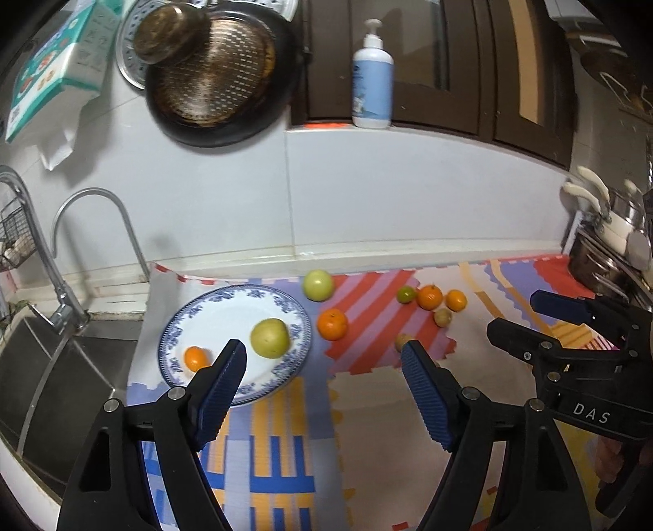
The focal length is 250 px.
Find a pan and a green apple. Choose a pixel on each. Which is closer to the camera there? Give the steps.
Pan: at (220, 82), depth ≈ 21.4 cm
Green apple: at (318, 286), depth ≈ 36.8 cm
Comparison: 21.4 < 36.8
Closer to the camera: pan
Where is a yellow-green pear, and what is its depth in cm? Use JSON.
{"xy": [269, 338], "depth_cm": 27.3}
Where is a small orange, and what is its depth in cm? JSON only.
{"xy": [196, 358], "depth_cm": 26.3}
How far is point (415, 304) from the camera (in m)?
0.372
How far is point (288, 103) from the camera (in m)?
0.274
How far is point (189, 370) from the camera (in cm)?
26.9
